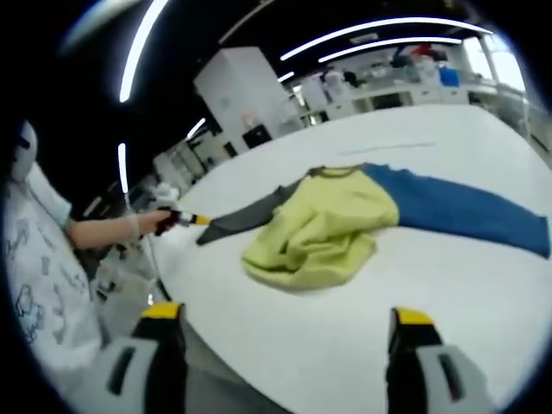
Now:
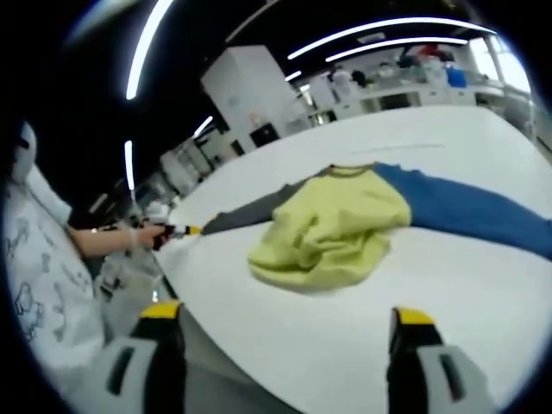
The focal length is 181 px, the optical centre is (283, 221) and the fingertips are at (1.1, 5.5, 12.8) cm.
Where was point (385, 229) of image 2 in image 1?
[371, 230]
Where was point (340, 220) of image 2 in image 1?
[326, 222]
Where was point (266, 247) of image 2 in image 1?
[261, 247]
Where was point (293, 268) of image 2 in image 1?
[281, 269]
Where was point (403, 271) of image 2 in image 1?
[389, 271]
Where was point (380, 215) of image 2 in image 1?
[367, 215]
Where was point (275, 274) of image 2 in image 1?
[267, 274]
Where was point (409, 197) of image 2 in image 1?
[397, 197]
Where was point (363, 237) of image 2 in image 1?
[349, 238]
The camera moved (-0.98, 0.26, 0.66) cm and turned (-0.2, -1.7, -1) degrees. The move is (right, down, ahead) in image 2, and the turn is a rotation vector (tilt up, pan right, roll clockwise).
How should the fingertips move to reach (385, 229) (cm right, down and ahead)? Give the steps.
In image 1: (371, 230)
Lens distortion: too large to triangulate
Estimated depth ~ 23.8 cm
Right of the camera ~ 14.9 cm
Down from the camera ~ 1.2 cm
From the fingertips = (right, down, depth) - fingertips = (14.9, 1.2, 23.8) - (1.1, 5.5, 12.8) = (13.8, -4.3, 11.0) cm
Between the fingers? no
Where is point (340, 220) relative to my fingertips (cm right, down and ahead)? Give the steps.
In image 1: (326, 222)
Lens distortion: small
Without the rotation = (326, 222) rotated by (0.2, 1.7, 1) degrees = (332, 222)
Shift in x = 332 - 340 = -8 px, too small to triangulate
Estimated depth ~ 23.4 cm
Right of the camera = (x - centre x) * depth / focal length = (340 - 283) * 23.4 / 181 = 7.4 cm
Down from the camera = (y - centre y) * depth / focal length = (220 - 221) * 23.4 / 181 = -0.1 cm
From the fingertips = (right, down, depth) - fingertips = (7.4, -0.1, 23.4) - (1.1, 5.5, 12.8) = (6.3, -5.6, 10.6) cm
Between the fingers? no
